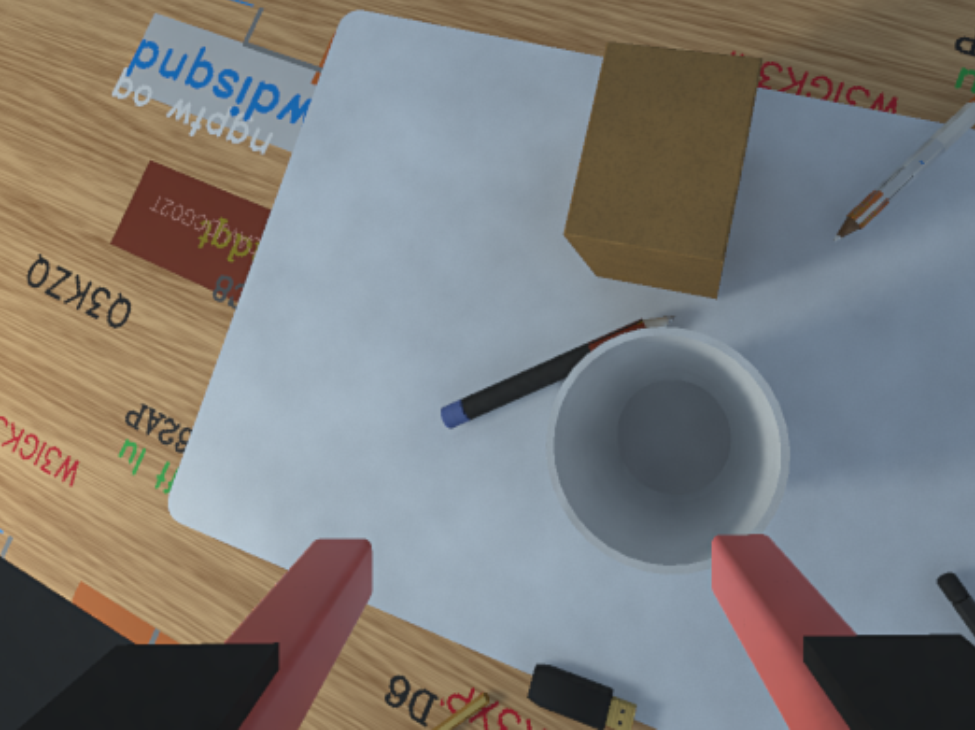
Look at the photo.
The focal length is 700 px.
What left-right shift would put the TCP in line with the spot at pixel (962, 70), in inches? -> Right by 8 inches
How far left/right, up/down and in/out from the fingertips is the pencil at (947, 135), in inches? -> Right by 8 inches / up by 5 inches / forward by 7 inches
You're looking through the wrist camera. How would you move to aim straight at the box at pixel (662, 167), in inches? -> Right by 2 inches / up by 4 inches
